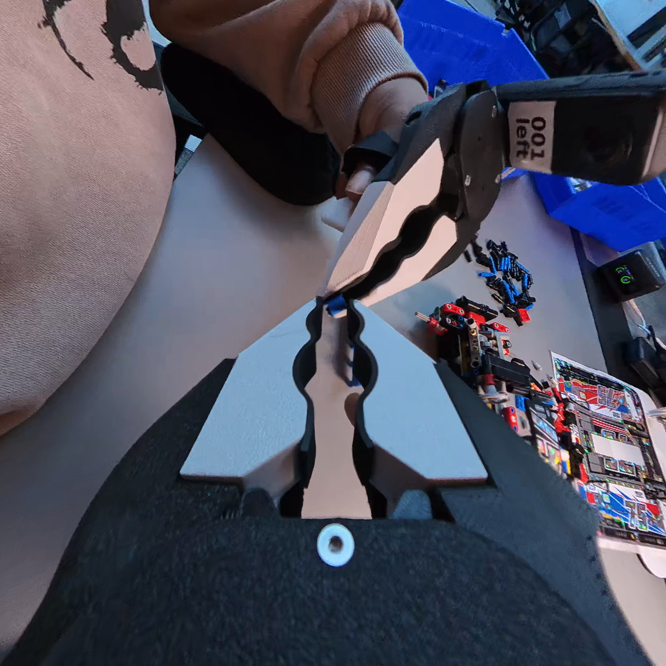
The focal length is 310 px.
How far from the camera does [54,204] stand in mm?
130

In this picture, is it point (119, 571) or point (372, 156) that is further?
point (372, 156)

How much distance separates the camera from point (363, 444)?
0.236 feet

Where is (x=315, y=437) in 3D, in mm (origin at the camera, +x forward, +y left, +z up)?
(210, 11, -72)

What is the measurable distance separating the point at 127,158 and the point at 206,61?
0.165m

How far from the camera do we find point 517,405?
31.5cm

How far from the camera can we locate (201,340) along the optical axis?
0.653 feet

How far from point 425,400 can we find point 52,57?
19.5cm

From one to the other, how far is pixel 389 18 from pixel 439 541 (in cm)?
29.9

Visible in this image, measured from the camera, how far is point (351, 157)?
6.88 inches

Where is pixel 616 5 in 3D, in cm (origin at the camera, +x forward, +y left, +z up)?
(274.4, -260.6, 300.1)

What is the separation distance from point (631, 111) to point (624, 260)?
0.549 metres

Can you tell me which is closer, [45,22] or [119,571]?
[119,571]

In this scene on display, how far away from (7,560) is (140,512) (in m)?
0.139

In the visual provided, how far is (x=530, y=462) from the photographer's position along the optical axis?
66mm

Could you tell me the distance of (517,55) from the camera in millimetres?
489

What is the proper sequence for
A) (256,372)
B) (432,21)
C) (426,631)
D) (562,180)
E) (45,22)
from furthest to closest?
1. (562,180)
2. (432,21)
3. (45,22)
4. (256,372)
5. (426,631)

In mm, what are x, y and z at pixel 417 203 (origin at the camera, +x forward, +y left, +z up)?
(161, -45, 68)

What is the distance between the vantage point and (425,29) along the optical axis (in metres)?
0.384

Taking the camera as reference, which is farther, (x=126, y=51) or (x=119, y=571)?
(x=126, y=51)

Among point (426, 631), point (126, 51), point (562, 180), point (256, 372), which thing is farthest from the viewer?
point (562, 180)

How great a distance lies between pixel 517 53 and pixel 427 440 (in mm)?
691

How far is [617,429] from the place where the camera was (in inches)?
14.82
